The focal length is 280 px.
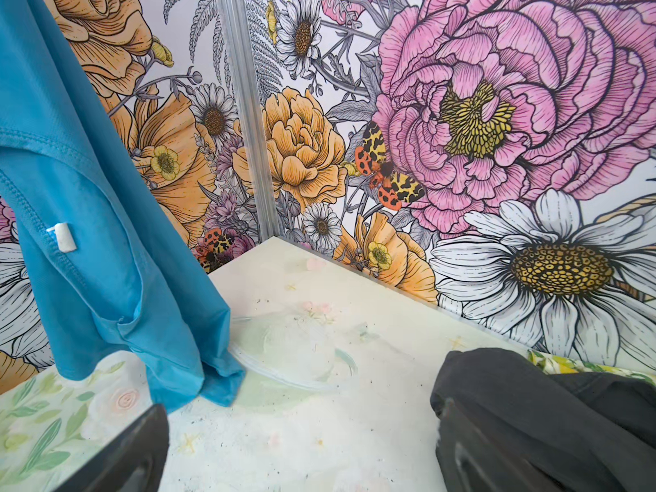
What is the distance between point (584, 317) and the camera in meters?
0.42

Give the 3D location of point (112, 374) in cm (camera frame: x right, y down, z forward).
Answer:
(-37.1, 20.6, 43.2)

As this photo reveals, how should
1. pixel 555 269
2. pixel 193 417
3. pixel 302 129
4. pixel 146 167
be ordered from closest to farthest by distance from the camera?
pixel 193 417, pixel 555 269, pixel 146 167, pixel 302 129

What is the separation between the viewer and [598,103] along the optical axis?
0.33m

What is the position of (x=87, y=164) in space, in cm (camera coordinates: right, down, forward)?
(-20.7, -6.5, 22.1)

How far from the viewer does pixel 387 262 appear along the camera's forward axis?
2.004 feet

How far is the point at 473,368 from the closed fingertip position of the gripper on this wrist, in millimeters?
260

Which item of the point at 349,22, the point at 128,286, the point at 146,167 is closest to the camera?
the point at 128,286

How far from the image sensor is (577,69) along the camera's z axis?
1.097 feet

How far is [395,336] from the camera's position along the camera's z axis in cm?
48.2

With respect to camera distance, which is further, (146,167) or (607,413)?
(146,167)

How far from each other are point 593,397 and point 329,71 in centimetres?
55.4

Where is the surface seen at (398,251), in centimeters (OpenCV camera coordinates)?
(14.1, 1.3, 58.1)

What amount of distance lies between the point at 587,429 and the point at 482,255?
0.28m

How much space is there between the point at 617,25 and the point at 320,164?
17.16 inches

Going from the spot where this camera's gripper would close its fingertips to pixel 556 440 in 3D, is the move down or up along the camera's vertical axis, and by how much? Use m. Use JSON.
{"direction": "down", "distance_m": 0.093}

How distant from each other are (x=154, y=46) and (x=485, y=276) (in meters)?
0.70

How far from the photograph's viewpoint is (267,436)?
13.84 inches

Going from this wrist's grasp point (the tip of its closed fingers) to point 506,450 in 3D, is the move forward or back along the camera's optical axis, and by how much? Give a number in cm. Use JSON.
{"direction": "back", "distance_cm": 2.1}

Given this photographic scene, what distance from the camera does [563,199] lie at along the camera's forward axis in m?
0.38

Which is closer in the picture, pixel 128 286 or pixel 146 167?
pixel 128 286

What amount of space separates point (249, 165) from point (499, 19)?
1.815 ft

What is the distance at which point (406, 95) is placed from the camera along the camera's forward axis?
456 mm

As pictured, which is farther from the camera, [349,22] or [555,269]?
[349,22]

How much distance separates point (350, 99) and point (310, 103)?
99mm

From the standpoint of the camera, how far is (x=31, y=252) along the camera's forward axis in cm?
23.6

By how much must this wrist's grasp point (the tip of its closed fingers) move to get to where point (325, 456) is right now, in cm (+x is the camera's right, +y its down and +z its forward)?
(0.6, 19.1, 24.0)
